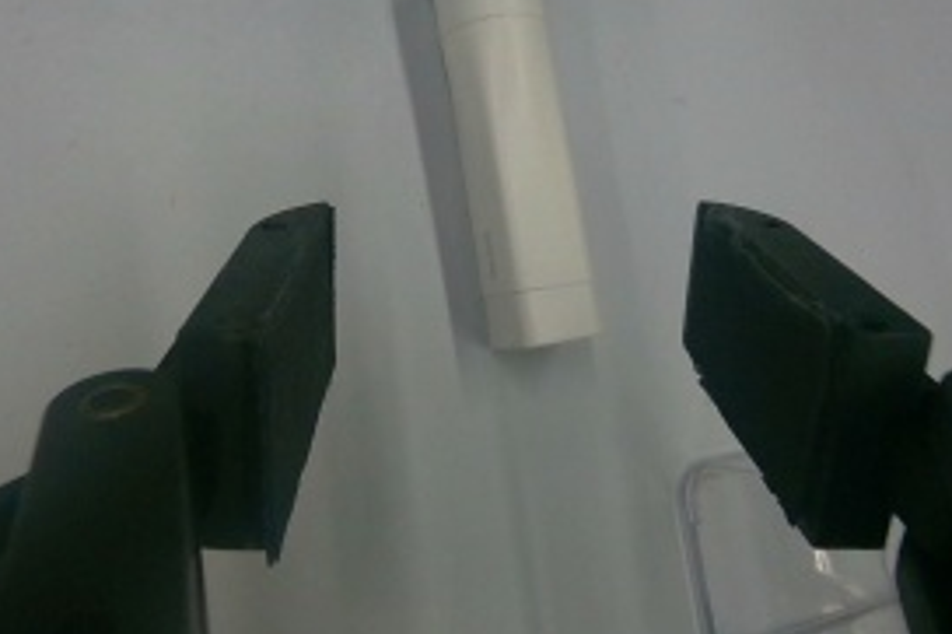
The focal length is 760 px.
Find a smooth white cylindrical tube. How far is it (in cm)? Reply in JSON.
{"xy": [512, 148], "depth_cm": 15.8}
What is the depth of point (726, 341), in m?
0.09
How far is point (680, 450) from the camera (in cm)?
17.9
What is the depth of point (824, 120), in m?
0.22
